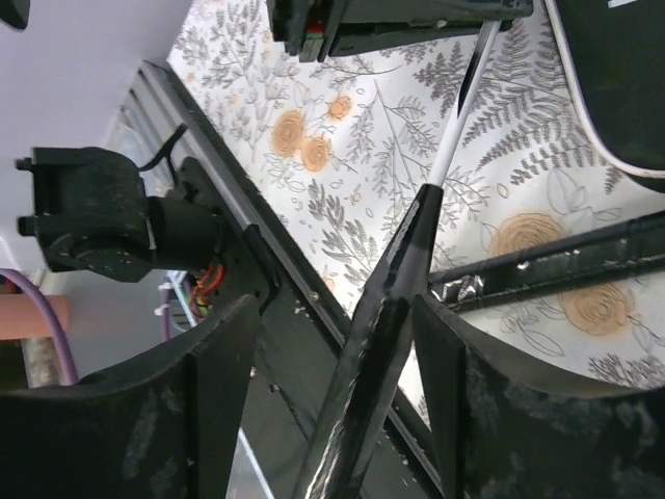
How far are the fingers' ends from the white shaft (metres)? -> 0.104
